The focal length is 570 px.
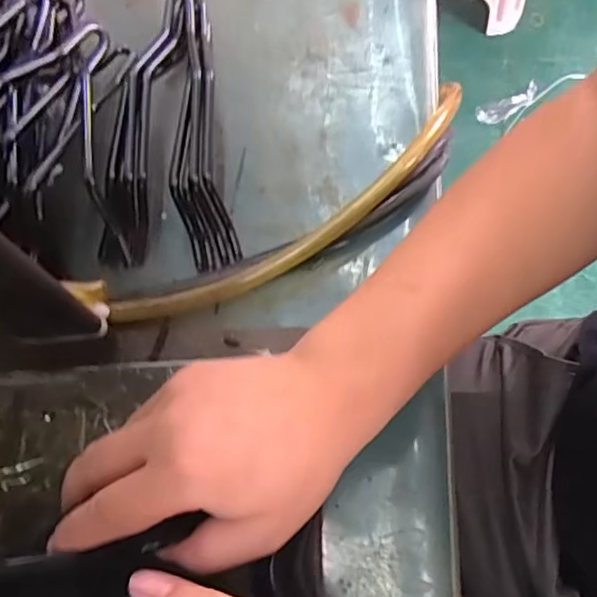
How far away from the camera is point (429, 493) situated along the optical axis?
1.186 feet

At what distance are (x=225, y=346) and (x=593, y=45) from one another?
53.90 inches

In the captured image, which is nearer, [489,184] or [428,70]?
[489,184]

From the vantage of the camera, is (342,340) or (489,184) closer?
(342,340)

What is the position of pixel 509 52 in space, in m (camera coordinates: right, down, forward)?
(0.490, -0.544, 1.395)

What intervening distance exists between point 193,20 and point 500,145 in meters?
0.262

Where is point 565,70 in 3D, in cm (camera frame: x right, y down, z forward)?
(62.0, -50.7, 137.9)

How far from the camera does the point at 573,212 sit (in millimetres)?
288

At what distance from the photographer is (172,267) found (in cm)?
43.9

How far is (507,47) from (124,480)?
4.703 feet

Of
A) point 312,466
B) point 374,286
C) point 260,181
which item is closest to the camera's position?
point 312,466

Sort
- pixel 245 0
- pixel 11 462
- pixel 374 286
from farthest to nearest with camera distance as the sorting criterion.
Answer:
pixel 245 0 → pixel 11 462 → pixel 374 286

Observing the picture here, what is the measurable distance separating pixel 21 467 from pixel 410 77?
0.397 m

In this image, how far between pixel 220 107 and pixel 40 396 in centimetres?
25.0

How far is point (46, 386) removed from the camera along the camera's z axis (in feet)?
1.246

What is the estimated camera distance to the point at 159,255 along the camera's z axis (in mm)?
445

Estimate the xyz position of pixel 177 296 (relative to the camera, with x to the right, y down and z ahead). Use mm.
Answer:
(-80, 3, 406)

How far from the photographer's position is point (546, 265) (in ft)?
0.986

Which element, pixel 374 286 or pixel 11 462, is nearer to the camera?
pixel 374 286

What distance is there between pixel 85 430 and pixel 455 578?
10.06 inches

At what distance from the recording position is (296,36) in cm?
50.6

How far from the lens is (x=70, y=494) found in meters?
0.277

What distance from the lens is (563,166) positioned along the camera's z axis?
29.8 cm
